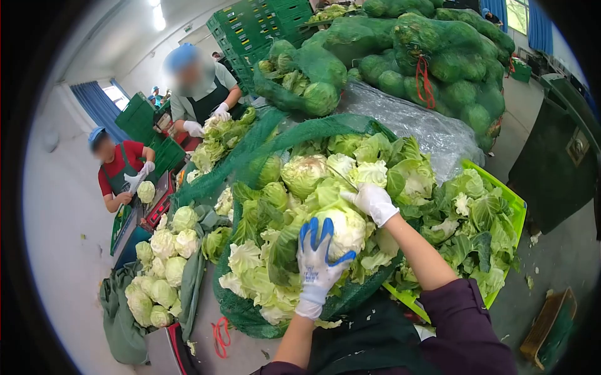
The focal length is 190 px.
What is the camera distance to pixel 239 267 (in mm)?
510

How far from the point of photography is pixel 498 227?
1.254 ft

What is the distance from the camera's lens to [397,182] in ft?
1.478

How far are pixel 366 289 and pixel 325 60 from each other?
886 millimetres

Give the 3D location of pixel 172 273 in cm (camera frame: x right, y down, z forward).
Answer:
(-55.7, 29.3, 53.8)

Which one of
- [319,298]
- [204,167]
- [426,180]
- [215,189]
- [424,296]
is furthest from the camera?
[204,167]

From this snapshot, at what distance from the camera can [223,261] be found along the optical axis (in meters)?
0.556

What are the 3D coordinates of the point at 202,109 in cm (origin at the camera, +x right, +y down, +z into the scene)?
(-72.7, -55.8, 96.8)

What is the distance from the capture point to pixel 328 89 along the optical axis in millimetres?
700

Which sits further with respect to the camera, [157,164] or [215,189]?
[157,164]

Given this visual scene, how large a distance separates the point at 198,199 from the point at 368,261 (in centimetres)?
83.6

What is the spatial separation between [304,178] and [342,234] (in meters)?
0.201

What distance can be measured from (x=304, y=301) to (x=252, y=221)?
32.6 centimetres

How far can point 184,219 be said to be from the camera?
66.7 centimetres

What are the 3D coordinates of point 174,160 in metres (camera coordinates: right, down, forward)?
(-1.691, -0.435, 1.783)

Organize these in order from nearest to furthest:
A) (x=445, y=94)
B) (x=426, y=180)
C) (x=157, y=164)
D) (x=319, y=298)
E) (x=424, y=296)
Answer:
(x=424, y=296) < (x=319, y=298) < (x=426, y=180) < (x=445, y=94) < (x=157, y=164)

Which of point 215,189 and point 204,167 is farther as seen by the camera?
point 204,167

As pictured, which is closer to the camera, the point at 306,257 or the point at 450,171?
the point at 306,257

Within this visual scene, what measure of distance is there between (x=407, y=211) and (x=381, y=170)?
5.97 inches

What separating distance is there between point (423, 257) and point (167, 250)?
0.860 m

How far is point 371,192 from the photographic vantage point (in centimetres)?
42.0

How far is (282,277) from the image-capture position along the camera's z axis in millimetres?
421

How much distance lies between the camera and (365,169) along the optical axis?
0.528 metres
